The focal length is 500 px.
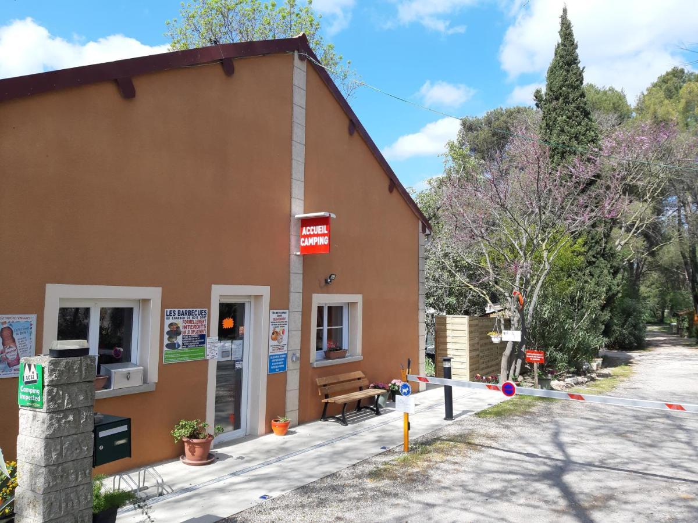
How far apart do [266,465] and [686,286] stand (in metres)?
38.6

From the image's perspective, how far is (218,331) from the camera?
25.5ft

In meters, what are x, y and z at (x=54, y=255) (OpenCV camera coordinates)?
(-3.32, -0.07, 5.61)

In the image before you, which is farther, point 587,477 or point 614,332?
point 614,332

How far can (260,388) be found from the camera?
8203mm

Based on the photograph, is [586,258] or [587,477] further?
[586,258]

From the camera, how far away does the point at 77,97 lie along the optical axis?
19.3ft

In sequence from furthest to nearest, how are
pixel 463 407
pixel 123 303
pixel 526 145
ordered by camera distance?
pixel 526 145, pixel 463 407, pixel 123 303

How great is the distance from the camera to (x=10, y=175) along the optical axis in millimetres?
5266

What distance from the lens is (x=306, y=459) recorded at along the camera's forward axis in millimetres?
7184

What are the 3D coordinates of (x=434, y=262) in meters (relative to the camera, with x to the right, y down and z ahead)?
(2.99, 0.05, 17.45)

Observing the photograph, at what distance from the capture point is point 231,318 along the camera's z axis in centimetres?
804

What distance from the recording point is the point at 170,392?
22.4ft

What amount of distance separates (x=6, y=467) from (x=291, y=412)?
516cm

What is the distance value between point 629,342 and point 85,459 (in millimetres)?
27310

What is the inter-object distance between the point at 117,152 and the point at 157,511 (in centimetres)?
426

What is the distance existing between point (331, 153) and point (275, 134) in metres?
1.66

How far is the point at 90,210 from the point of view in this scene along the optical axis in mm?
5969

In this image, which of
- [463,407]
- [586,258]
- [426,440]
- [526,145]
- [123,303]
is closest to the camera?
[123,303]

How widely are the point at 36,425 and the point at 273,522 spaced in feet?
8.35

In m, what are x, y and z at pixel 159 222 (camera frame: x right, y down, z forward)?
(-2.57, -0.53, 6.75)

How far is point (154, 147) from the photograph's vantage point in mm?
6766

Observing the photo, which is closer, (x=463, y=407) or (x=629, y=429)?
(x=629, y=429)
